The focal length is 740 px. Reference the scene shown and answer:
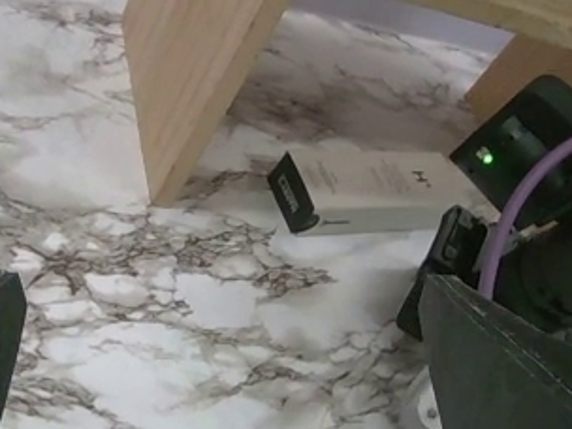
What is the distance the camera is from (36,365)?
1.297 ft

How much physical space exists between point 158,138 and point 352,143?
210 millimetres

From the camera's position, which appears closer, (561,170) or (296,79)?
(561,170)

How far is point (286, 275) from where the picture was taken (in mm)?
521

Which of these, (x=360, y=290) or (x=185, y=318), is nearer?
(x=185, y=318)

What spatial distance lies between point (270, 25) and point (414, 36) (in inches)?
18.82

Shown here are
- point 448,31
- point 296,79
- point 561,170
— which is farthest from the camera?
point 448,31

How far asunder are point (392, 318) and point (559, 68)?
31.1cm

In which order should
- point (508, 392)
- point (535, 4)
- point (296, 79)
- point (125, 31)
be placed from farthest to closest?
point (296, 79), point (125, 31), point (535, 4), point (508, 392)

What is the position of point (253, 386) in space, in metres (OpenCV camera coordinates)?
(-0.020, 0.105, 0.452)

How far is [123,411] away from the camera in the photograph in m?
0.403

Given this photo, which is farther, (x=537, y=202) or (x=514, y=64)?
(x=514, y=64)

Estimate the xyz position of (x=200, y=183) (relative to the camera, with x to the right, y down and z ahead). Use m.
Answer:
(-0.063, -0.023, 0.537)

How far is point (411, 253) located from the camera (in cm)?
59.9

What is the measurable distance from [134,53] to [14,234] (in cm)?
19.6

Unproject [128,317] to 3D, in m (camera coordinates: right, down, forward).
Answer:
(-0.095, 0.062, 0.442)

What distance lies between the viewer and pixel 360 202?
55.4 cm

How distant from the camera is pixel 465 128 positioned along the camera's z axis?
75.9 centimetres

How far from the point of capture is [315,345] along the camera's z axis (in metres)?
0.496

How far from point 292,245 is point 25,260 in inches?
7.65

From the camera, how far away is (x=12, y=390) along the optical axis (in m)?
0.381

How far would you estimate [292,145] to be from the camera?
24.21 inches

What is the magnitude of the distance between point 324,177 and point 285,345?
0.135 meters
